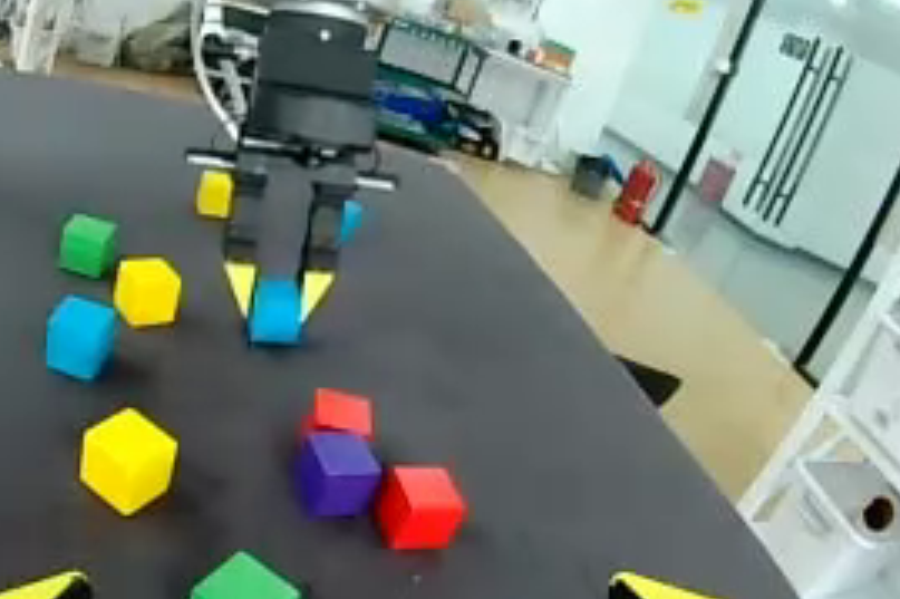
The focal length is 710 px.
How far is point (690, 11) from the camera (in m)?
4.40
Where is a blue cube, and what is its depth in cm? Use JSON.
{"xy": [81, 326], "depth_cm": 35.0}
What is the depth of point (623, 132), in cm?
507.4
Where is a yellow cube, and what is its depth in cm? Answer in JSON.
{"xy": [128, 460], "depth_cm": 28.3}
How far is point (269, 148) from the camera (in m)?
0.40
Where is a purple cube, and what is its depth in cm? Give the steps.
Location: (336, 463)
Opposite edges: (337, 433), (337, 517)
Apparent size = 517 - 433 = 84 px
Actual size ≈ 4.1 cm
Distance = focal length · actual size / apparent size = 710 · 4.1 / 84 = 34.7 cm
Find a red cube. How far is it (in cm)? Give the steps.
Location: (416, 496)
Opposite edges: (376, 510), (466, 510)
Apparent size = 466 - 376 = 90 px
Actual size ≈ 4.4 cm
Distance = focal length · actual size / apparent size = 710 · 4.4 / 90 = 34.7 cm
